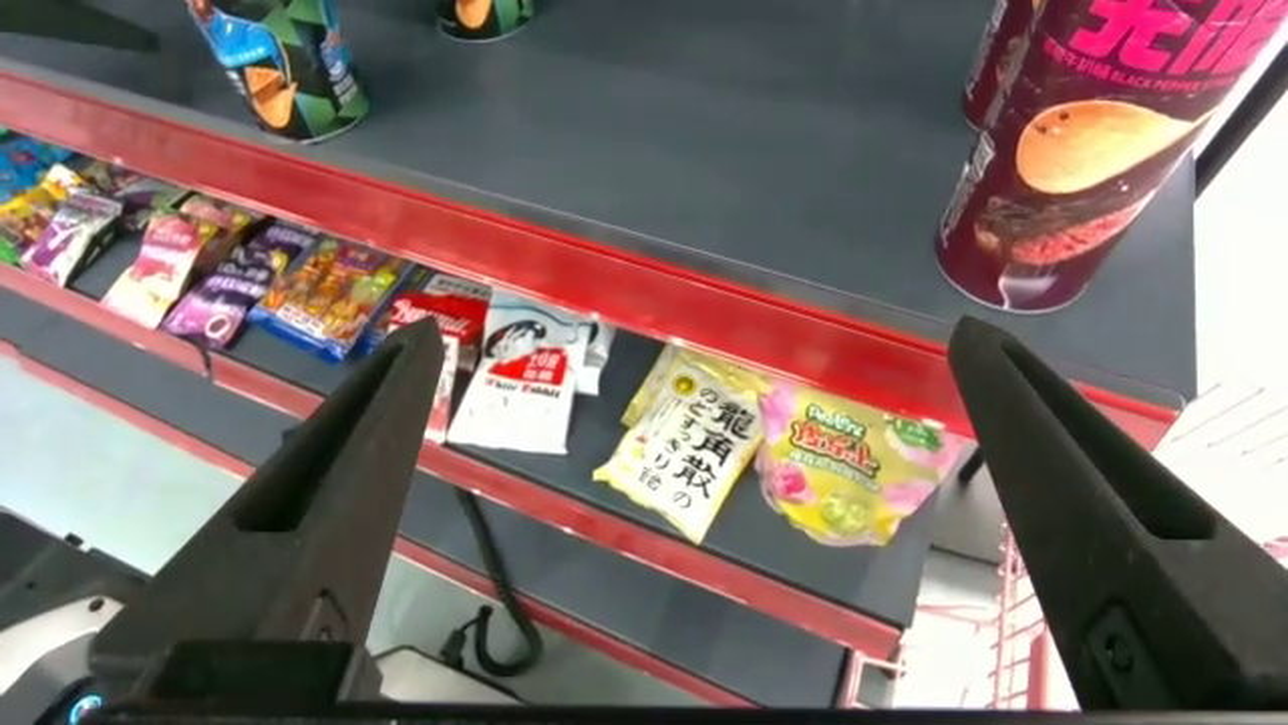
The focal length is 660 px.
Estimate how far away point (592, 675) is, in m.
1.060
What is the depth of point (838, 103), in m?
0.372
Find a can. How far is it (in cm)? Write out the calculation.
Location: (274, 41)
Endpoints: (229, 79), (341, 38)
Size in the image = √((341 − 229)² + (79 − 38)²) = 119 px
True size ≈ 5.9 cm
Depth = focal length × true size / size in the image = 660 × 5.9 / 119 = 32.7 cm
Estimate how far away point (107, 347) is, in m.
1.361
